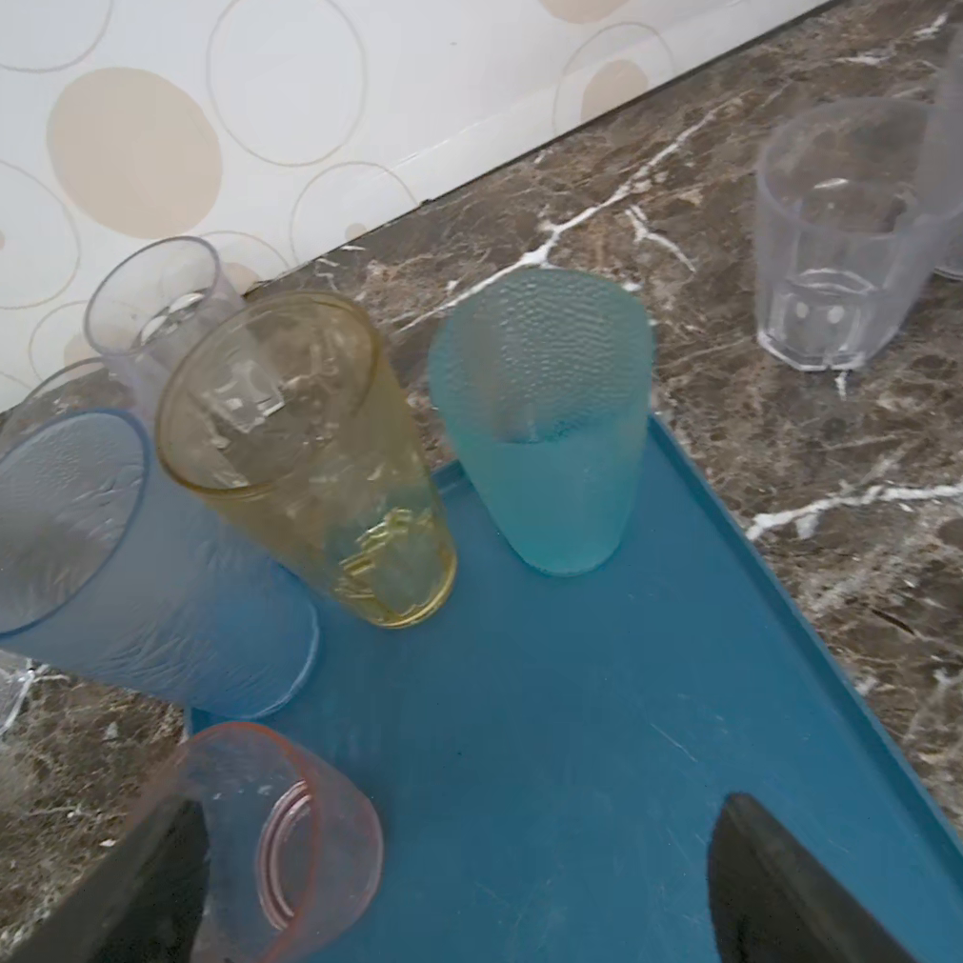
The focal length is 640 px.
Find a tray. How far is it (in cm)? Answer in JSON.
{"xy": [547, 732], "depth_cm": 27.2}
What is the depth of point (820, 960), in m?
0.067
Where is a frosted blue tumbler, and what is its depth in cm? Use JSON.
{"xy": [559, 513], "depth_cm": 24.9}
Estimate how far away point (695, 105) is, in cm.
45.2
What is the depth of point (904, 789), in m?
0.228
